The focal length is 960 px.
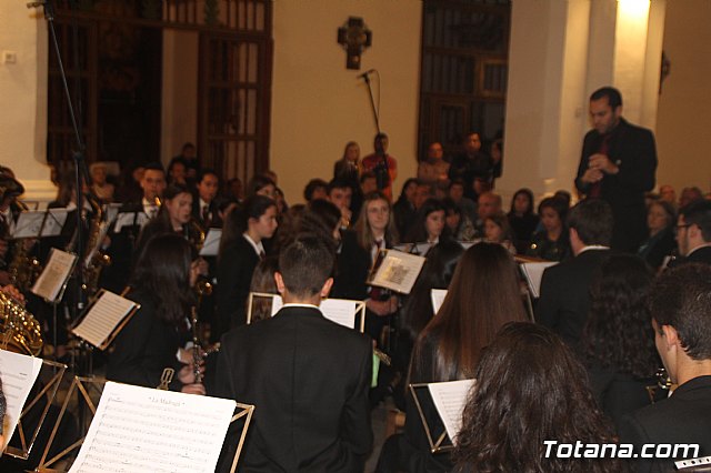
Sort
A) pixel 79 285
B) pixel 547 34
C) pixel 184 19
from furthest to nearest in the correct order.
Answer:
pixel 184 19 → pixel 547 34 → pixel 79 285

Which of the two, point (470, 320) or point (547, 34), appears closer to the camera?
point (470, 320)

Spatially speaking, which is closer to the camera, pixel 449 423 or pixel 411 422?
pixel 449 423

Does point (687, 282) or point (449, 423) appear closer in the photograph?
point (687, 282)

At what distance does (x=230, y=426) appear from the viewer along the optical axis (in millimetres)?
2855

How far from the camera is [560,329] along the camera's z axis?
4609 mm

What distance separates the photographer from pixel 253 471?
10.7 feet

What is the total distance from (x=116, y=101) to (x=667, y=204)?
377 inches

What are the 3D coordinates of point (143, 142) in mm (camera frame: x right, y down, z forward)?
(-3294, -1461, 15008)

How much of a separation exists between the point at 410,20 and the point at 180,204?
23.8 feet

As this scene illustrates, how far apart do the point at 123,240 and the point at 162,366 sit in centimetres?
338

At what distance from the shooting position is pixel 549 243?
7641mm

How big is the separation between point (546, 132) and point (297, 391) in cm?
728

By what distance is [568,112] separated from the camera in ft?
32.4

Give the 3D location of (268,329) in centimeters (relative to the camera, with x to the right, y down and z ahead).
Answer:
(-30, 32, 330)

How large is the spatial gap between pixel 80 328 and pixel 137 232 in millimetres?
3048

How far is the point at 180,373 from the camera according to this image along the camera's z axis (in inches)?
173

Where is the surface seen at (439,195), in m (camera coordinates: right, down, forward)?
(0.88, -0.43, 10.14)

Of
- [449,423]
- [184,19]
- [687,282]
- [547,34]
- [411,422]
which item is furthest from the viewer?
[184,19]

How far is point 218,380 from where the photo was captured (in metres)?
3.31

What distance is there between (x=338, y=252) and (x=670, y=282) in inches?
173

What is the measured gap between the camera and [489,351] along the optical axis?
223 centimetres

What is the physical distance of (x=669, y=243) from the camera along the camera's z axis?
286 inches
